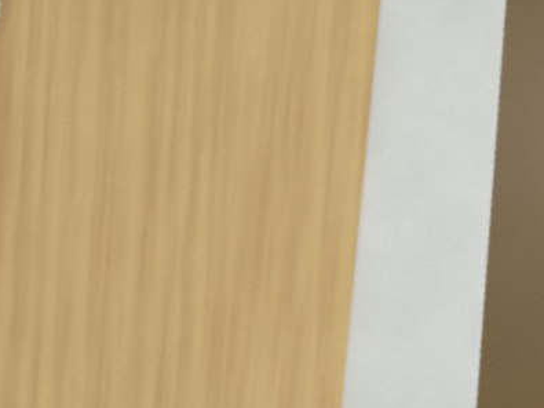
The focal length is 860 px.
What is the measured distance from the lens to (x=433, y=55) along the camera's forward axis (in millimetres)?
294

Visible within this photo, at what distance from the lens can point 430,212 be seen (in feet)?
0.984

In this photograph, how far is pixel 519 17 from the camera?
102.1 centimetres

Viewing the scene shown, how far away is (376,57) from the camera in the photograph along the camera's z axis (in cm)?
29.5

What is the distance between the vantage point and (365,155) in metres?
0.296

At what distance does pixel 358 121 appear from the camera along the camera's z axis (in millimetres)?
294

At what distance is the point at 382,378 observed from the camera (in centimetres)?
30.7

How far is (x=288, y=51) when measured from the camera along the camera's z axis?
293 millimetres
